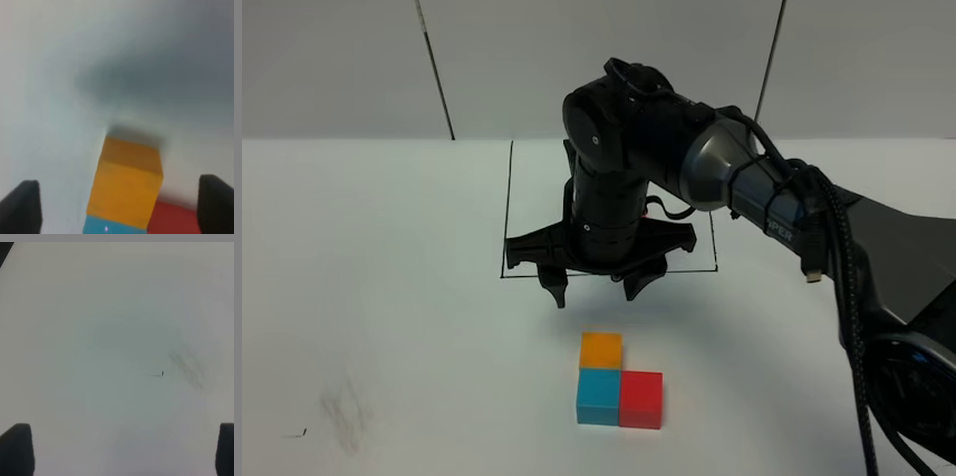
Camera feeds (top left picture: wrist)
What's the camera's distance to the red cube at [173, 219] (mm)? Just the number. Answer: 196
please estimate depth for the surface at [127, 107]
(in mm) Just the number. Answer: 183
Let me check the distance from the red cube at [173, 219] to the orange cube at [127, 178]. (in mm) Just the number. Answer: 67
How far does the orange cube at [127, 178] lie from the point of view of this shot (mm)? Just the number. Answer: 158
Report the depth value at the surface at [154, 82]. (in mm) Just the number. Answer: 177
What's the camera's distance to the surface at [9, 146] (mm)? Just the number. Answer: 199
